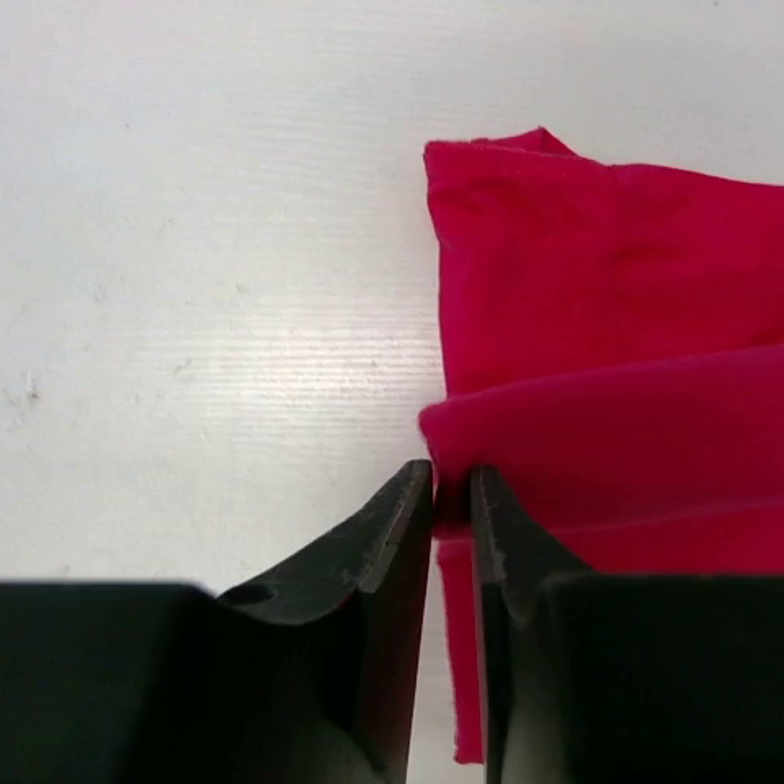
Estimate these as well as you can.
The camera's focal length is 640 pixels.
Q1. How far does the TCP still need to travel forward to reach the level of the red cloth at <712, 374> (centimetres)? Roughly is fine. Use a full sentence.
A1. Along the gripper's pointing direction, the red cloth at <712, 374> lies ahead of the fingertips by 2 cm.

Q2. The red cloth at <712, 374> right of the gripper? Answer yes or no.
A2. Yes

